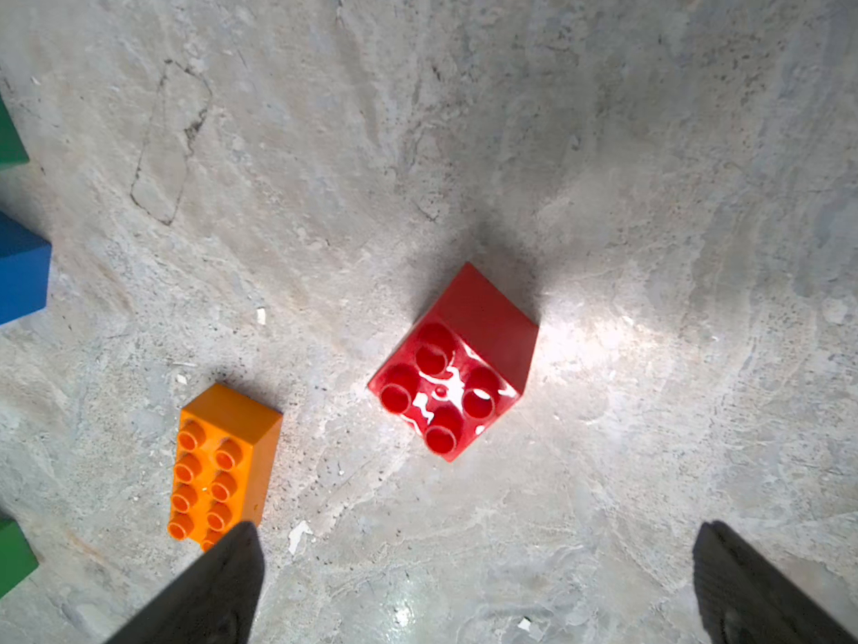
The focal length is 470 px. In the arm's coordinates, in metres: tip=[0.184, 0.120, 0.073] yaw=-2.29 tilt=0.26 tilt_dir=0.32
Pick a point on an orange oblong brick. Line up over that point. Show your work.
Orange oblong brick: at (220, 463)
Where the gripper would land: (521, 371)
Offset right in the image: about -0.114 m
Offset up in the image: about -0.043 m
Image right, in the arm's axes = (cos(yaw), sin(yaw)) = (cos(-2.29), sin(-2.29)) = (-0.659, -0.752)
Image up, in the arm's axes = (-sin(yaw), cos(yaw)) = (0.752, -0.659)
Move = offset right * image right + offset up * image up = -0.114 * (-0.659, -0.752) + (-0.043) * (0.752, -0.659) = (0.043, 0.114) m
New position = tip + move = (0.184, 0.120) + (0.043, 0.114) = (0.227, 0.234) m
Distance to move = sqrt(0.043^2 + 0.114^2) = 0.122 m
Lined up already (within 0.02 m)? 0.122 >= 0.02, so no
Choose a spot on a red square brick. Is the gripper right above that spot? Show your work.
Red square brick: at (454, 371)
Where the gripper would land: (521, 371)
Offset right in the image: about -0.014 m
Offset up in the image: about 0.017 m
Image right, in the arm's axes = (cos(yaw), sin(yaw)) = (cos(-2.29), sin(-2.29)) = (-0.659, -0.752)
Image up, in the arm's axes = (-sin(yaw), cos(yaw)) = (0.752, -0.659)
Move = offset right * image right + offset up * image up = -0.014 * (-0.659, -0.752) + 0.017 * (0.752, -0.659) = (0.022, -0.001) m
New position = tip + move = (0.184, 0.120) + (0.022, -0.001) = (0.206, 0.119) m
Distance to move = sqrt(0.022^2 + (-0.001)^2) = 0.022 m
Lined up (within 0.02 m)? 0.022 >= 0.02, so no
